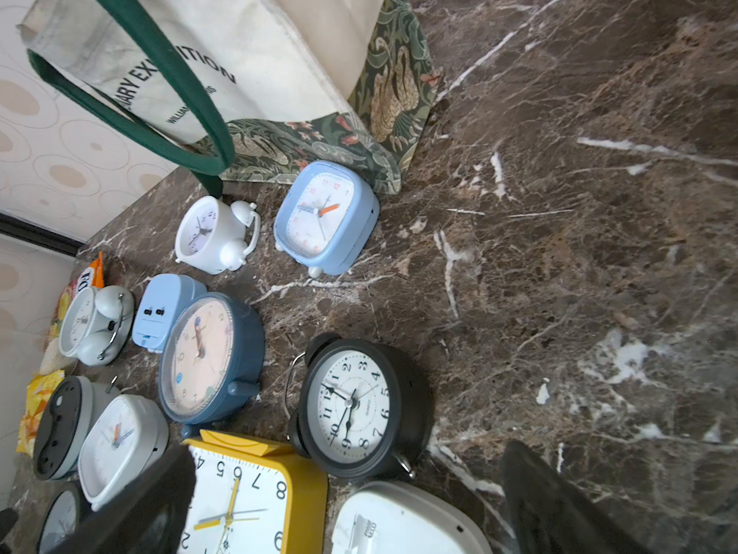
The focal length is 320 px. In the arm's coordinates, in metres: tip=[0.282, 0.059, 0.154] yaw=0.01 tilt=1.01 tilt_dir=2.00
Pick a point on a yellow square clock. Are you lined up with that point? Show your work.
Yellow square clock: at (258, 505)
Going straight down, the gripper lands at: (469, 445)
Gap right in the image ~ -0.155 m
Gap up in the image ~ -0.041 m
Image right, in the arm's axes = (cos(yaw), sin(yaw)) = (cos(0.01), sin(0.01)) = (1.000, 0.010)
Image up, in the arm's axes = (-sin(yaw), cos(yaw)) = (-0.010, 1.000)
Move = gap right * image right + gap up * image up = -0.155 * (1.000, 0.010) + (-0.041) * (-0.010, 1.000) = (-0.155, -0.043) m
Target = tip + move = (0.282, 0.059) + (-0.155, -0.043) = (0.127, 0.016) m
Length of the move = sqrt((-0.155)**2 + (-0.043)**2) = 0.161 m
Lined up (within 0.02 m)? 0.161 >= 0.02, so no
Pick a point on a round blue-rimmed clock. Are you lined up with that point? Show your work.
Round blue-rimmed clock: at (216, 340)
Going straight down, the gripper lands at: (469, 445)
Gap right in the image ~ -0.231 m
Gap up in the image ~ 0.084 m
Image right, in the arm's axes = (cos(yaw), sin(yaw)) = (cos(0.01), sin(0.01)) = (1.000, 0.010)
Image up, in the arm's axes = (-sin(yaw), cos(yaw)) = (-0.010, 1.000)
Move = gap right * image right + gap up * image up = -0.231 * (1.000, 0.010) + 0.084 * (-0.010, 1.000) = (-0.232, 0.082) m
Target = tip + move = (0.282, 0.059) + (-0.232, 0.082) = (0.050, 0.141) m
Length of the move = sqrt((-0.232)**2 + 0.082**2) = 0.246 m
Lined up (within 0.02 m)? 0.246 >= 0.02, so no
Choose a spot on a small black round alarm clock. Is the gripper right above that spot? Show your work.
Small black round alarm clock: at (363, 418)
Going straight down, the gripper lands at: (469, 445)
Gap right in the image ~ -0.055 m
Gap up in the image ~ 0.015 m
Image right, in the arm's axes = (cos(yaw), sin(yaw)) = (cos(0.01), sin(0.01)) = (1.000, 0.010)
Image up, in the arm's axes = (-sin(yaw), cos(yaw)) = (-0.010, 1.000)
Move = gap right * image right + gap up * image up = -0.055 * (1.000, 0.010) + 0.015 * (-0.010, 1.000) = (-0.055, 0.014) m
Target = tip + move = (0.282, 0.059) + (-0.055, 0.014) = (0.227, 0.073) m
Length of the move = sqrt((-0.055)**2 + 0.014**2) = 0.057 m
Lined up (within 0.02 m)? 0.057 >= 0.02, so no
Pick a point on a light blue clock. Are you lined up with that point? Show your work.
Light blue clock: at (327, 215)
Going straight down, the gripper lands at: (469, 445)
Gap right in the image ~ -0.090 m
Gap up in the image ~ 0.174 m
Image right, in the arm's axes = (cos(yaw), sin(yaw)) = (cos(0.01), sin(0.01)) = (1.000, 0.010)
Image up, in the arm's axes = (-sin(yaw), cos(yaw)) = (-0.010, 1.000)
Move = gap right * image right + gap up * image up = -0.090 * (1.000, 0.010) + 0.174 * (-0.010, 1.000) = (-0.092, 0.173) m
Target = tip + move = (0.282, 0.059) + (-0.092, 0.173) = (0.190, 0.232) m
Length of the move = sqrt((-0.092)**2 + 0.173**2) = 0.196 m
Lined up (within 0.02 m)? 0.196 >= 0.02, so no
